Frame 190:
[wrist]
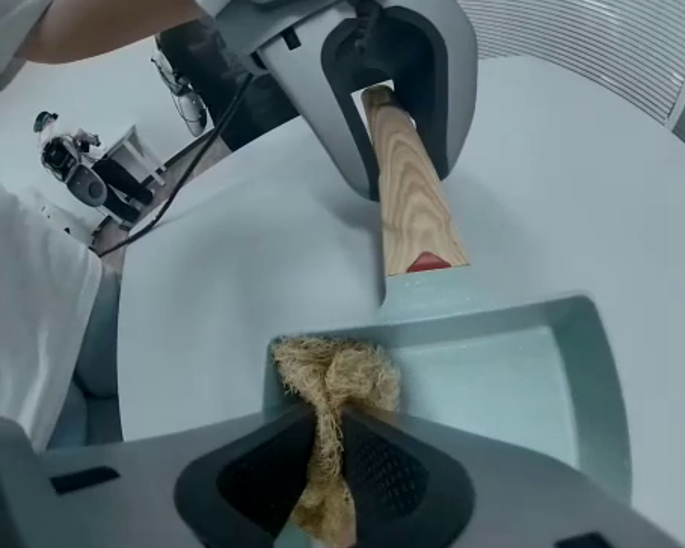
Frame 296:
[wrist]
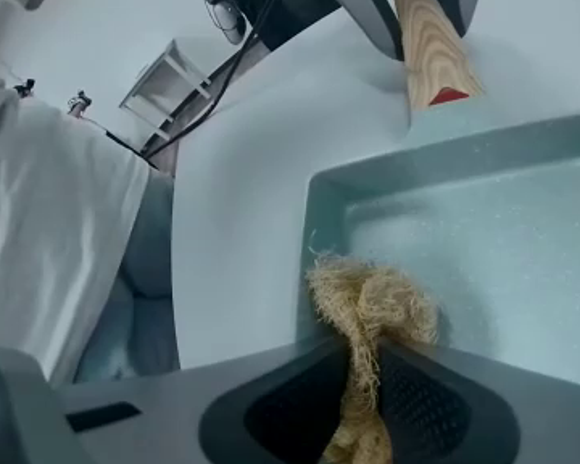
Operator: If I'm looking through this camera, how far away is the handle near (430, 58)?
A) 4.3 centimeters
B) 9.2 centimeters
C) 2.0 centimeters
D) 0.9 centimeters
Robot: B)
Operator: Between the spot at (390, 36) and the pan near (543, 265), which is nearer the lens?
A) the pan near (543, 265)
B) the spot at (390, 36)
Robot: A)
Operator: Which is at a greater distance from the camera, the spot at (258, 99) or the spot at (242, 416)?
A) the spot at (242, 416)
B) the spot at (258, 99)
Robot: B)
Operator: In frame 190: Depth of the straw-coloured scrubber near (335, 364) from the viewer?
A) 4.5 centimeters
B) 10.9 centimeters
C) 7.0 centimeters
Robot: B)
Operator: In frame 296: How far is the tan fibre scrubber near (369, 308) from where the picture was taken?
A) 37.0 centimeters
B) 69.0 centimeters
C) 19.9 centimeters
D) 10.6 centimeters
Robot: D)
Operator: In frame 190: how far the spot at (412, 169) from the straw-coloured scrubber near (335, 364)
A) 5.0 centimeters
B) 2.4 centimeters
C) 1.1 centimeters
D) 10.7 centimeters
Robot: D)
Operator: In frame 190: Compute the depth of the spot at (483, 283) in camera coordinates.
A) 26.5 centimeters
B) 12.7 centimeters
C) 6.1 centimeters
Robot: B)
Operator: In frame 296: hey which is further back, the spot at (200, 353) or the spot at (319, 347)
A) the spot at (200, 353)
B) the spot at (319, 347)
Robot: A)
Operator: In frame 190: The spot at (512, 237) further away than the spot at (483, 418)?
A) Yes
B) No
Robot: A)
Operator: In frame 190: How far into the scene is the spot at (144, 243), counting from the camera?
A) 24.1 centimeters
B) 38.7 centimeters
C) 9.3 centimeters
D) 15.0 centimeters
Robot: A)
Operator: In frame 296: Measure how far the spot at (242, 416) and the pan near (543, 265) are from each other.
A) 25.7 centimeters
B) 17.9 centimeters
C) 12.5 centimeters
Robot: C)
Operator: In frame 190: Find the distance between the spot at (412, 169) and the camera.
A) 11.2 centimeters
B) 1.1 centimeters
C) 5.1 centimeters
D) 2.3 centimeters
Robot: A)
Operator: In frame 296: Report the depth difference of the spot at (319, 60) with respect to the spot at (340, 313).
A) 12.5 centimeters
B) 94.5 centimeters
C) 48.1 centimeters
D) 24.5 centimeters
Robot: A)
